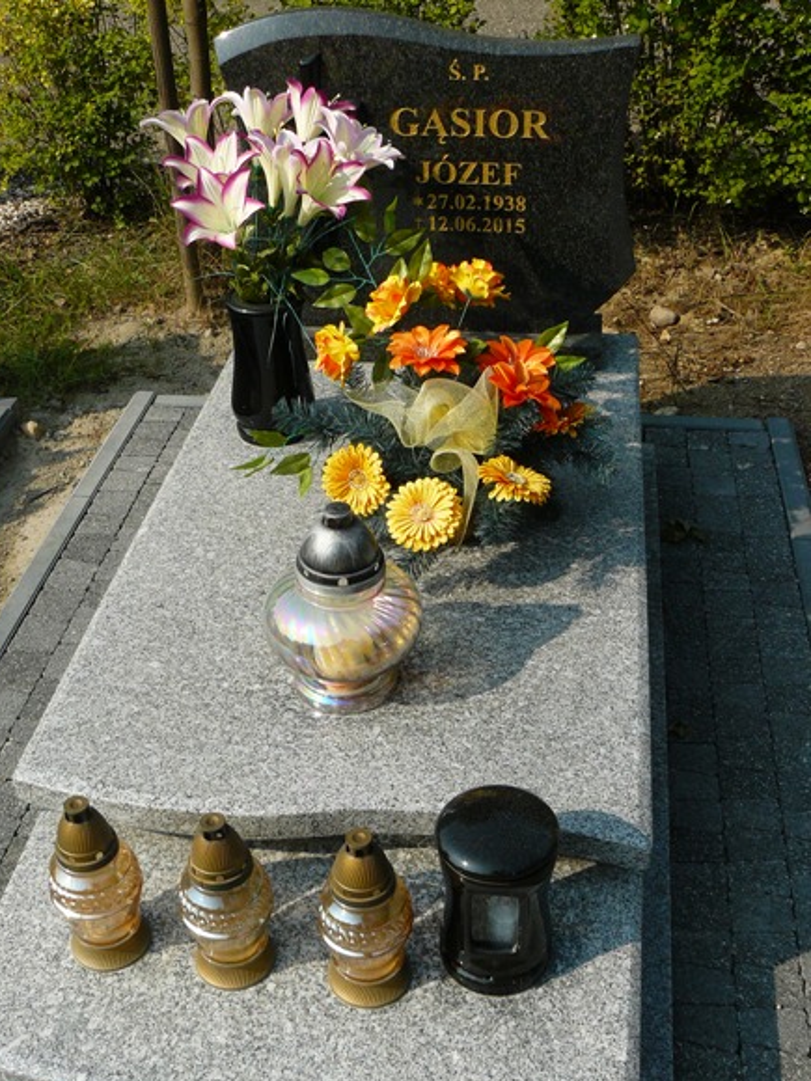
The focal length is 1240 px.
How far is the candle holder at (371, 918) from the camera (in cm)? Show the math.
Edges: (365, 829), (365, 1009)
Actual size ≈ 22.8 cm
Size in the image = 1009 - 829 = 180 px
Depth = focal length × actual size / size in the image = 1240 × 22.8 / 180 = 157.1 cm
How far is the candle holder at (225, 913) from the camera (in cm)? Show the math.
Edges: (223, 816), (222, 989)
Actual size ≈ 22.4 cm
Size in the image = √((223 - 222)² + (989 - 816)²) = 173 px
Depth = focal length × actual size / size in the image = 1240 × 22.4 / 173 = 160.6 cm
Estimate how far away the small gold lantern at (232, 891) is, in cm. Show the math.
Edges: (220, 814), (220, 989)
Actual size ≈ 22.6 cm
Size in the image = 989 - 814 = 175 px
Depth = focal length × actual size / size in the image = 1240 × 22.6 / 175 = 160.1 cm
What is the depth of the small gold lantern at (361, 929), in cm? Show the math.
Edges: (366, 829), (366, 1008)
Actual size ≈ 22.8 cm
Size in the image = 1008 - 829 = 179 px
Depth = focal length × actual size / size in the image = 1240 × 22.8 / 179 = 157.9 cm
